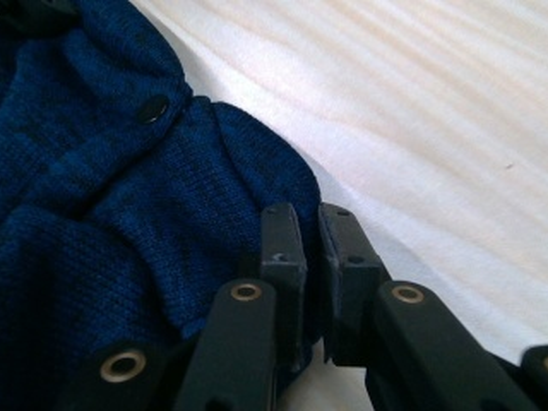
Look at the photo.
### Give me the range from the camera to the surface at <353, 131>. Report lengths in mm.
The distance between the lens and the surface at <353, 131> is 136 mm.

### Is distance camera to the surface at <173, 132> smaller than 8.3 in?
Yes.

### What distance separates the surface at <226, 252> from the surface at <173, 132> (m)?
As the crow flies, the surface at <226, 252> to the surface at <173, 132> is 0.036 m.

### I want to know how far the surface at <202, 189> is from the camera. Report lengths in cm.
The surface at <202, 189> is at a depth of 9.4 cm.

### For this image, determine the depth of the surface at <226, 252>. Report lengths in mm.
The depth of the surface at <226, 252> is 90 mm.

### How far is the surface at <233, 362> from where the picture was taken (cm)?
The camera sees the surface at <233, 362> at a depth of 5.1 cm.

